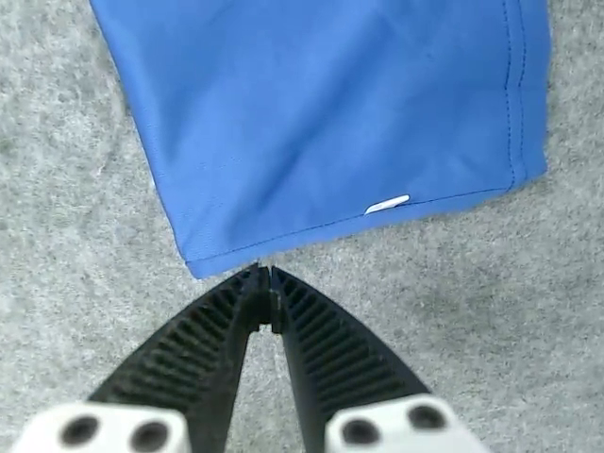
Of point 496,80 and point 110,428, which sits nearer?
point 110,428

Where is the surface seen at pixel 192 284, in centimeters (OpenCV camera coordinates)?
(-5.7, 3.5, 23.4)

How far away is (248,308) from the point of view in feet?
0.39

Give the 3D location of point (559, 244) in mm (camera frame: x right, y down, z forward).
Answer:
(140, 13, 230)

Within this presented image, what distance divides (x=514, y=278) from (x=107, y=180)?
0.22m

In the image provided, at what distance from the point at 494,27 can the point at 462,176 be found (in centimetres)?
6.3

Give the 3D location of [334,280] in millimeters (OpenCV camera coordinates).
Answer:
(21, 33, 235)

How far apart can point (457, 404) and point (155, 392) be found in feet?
0.75

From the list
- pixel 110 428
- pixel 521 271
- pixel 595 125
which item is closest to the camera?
pixel 110 428

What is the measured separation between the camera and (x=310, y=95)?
189 mm

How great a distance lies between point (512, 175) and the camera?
0.636 feet

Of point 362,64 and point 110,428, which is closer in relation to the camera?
point 110,428

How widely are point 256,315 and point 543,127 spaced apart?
0.515ft

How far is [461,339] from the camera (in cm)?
24.7

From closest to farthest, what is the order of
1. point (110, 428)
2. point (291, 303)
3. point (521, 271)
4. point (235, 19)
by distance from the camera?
1. point (110, 428)
2. point (291, 303)
3. point (235, 19)
4. point (521, 271)

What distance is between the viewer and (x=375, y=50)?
0.18m

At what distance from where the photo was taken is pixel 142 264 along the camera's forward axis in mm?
231

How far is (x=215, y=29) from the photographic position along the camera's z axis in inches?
7.11

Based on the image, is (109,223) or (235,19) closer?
(235,19)

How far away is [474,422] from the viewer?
0.26m

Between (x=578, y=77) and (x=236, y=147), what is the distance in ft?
0.55

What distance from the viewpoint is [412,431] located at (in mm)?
74

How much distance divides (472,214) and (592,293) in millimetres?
86
